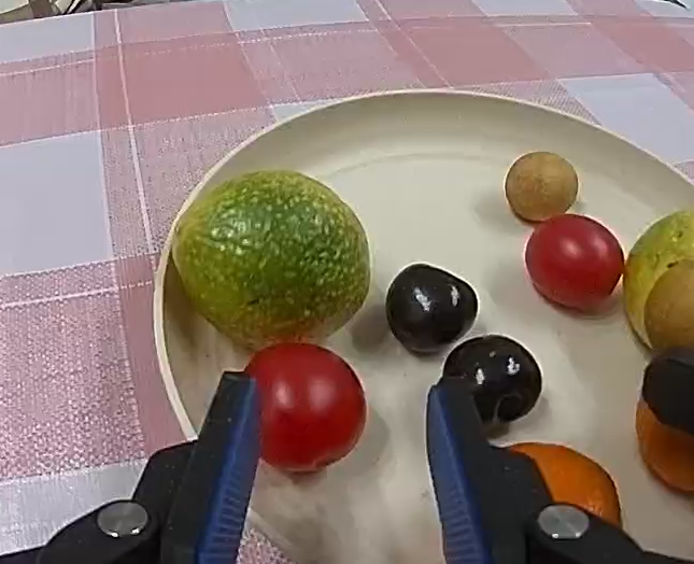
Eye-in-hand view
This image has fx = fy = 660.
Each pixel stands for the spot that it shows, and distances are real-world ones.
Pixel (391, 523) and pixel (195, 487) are 8 cm apart.
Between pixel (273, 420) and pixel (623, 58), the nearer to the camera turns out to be pixel (273, 420).
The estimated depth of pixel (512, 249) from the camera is 22 cm.
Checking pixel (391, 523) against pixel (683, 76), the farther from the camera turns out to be pixel (683, 76).
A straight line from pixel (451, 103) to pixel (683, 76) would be 19 cm long.
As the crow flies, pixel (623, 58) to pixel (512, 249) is 20 cm.
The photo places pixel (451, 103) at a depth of 24 cm.
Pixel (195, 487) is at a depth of 8 cm.
